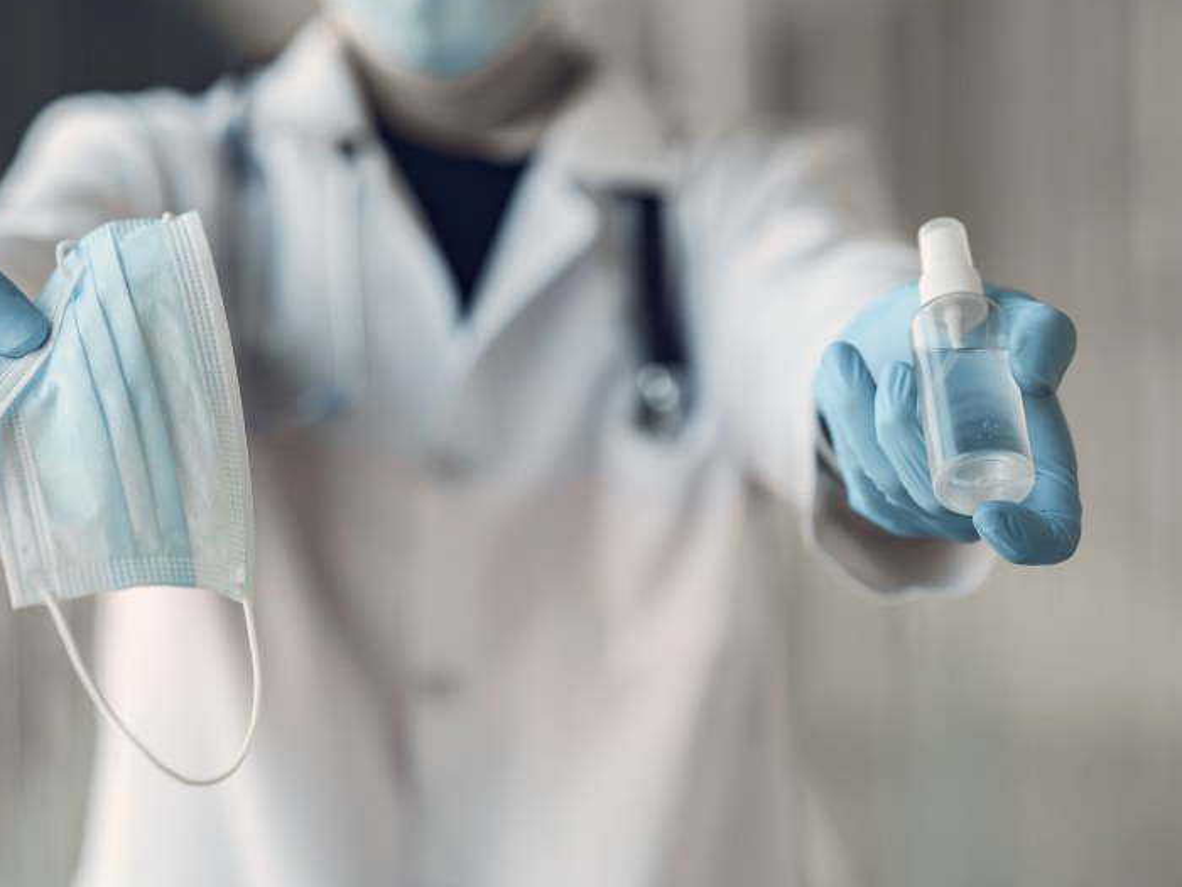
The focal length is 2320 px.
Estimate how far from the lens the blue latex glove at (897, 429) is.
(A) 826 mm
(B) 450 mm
(A) 826 mm
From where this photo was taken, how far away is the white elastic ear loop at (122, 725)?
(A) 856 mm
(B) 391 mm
(A) 856 mm
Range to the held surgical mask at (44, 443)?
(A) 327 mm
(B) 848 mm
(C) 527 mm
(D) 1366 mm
(B) 848 mm
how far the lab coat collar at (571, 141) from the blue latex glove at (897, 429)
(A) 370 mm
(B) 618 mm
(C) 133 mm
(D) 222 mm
(A) 370 mm
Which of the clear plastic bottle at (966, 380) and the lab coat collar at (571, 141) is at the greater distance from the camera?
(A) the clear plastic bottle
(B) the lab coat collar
(B) the lab coat collar
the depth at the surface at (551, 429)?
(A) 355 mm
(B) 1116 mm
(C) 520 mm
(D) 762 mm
(B) 1116 mm
